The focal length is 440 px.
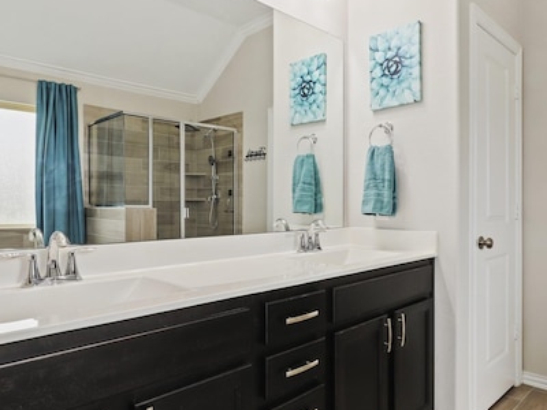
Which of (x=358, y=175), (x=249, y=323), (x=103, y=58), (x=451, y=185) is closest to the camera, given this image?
(x=249, y=323)

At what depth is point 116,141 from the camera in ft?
5.26

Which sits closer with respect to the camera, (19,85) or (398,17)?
(19,85)

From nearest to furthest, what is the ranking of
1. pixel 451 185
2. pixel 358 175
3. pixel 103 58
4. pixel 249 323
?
1. pixel 249 323
2. pixel 103 58
3. pixel 451 185
4. pixel 358 175

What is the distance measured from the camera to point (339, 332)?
156 cm

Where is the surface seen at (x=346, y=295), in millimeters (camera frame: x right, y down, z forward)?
(271, 329, 1581)

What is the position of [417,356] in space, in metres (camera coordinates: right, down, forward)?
(0.65, 0.68, 1.92)

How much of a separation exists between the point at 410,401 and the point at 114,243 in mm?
1384

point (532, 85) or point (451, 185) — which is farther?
point (532, 85)

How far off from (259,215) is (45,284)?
917mm

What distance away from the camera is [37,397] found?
949 millimetres

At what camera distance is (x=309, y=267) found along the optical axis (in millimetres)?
1667

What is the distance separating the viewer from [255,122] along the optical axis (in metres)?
2.02

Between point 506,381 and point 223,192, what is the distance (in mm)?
1927

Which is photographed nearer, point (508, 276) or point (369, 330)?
point (369, 330)

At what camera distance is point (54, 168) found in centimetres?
147

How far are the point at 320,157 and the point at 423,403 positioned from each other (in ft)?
4.21

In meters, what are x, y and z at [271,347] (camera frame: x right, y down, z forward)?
(0.00, 0.43, 1.36)

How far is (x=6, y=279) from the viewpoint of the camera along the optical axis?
1377 mm

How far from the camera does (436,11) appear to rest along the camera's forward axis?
78.7 inches

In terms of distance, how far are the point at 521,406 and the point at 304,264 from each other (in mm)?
1561

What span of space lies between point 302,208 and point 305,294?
827 mm

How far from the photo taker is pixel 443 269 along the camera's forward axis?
6.56ft
